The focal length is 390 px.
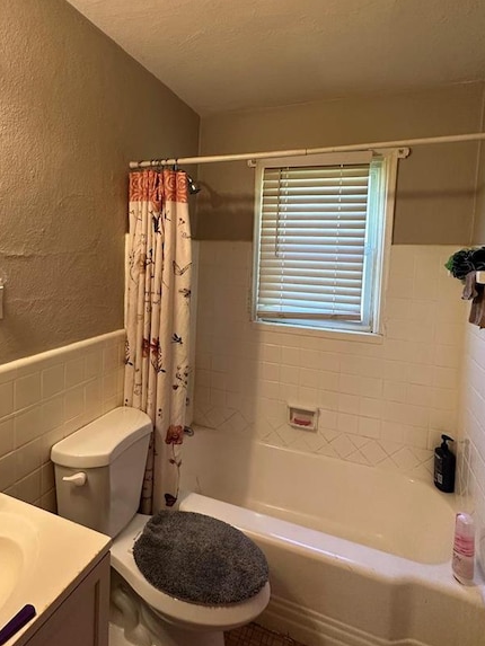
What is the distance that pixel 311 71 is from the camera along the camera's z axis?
1.72m

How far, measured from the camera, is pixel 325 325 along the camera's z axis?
2287 mm

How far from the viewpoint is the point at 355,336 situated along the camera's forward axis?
2199mm

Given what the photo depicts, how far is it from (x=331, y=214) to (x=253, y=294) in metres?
0.63

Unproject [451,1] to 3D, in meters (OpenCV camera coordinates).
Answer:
(0.68, -1.06, 1.23)

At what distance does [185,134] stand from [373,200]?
110 cm

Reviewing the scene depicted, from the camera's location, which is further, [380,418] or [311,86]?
[380,418]

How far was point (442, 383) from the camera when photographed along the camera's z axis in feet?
7.01

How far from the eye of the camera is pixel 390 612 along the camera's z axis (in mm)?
1632

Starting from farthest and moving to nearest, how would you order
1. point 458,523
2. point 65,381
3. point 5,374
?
point 458,523 → point 65,381 → point 5,374

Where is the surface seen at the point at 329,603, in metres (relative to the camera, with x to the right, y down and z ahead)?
(0.31, 1.05, 1.70)

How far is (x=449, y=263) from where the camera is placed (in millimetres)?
1676

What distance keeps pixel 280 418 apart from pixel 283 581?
0.82 metres

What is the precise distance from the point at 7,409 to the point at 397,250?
1890 mm

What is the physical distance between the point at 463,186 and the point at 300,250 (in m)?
0.83

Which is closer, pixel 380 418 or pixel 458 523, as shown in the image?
pixel 458 523

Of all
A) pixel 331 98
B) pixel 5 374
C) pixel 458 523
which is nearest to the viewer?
pixel 5 374

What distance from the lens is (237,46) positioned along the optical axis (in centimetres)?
147

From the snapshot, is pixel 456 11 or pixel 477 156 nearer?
pixel 456 11

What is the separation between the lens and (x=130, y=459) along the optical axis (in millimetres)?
1533

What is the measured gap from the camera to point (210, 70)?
1.67m

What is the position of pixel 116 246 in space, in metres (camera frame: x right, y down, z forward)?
(-0.55, -0.34, 1.60)

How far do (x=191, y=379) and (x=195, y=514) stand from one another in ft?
3.10
